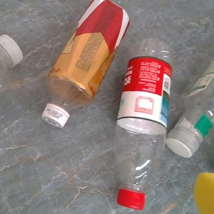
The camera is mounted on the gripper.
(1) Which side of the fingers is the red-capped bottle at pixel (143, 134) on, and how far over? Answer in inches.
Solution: 2.7 in right
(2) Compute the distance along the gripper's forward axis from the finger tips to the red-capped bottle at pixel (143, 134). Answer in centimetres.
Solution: 14.8 cm
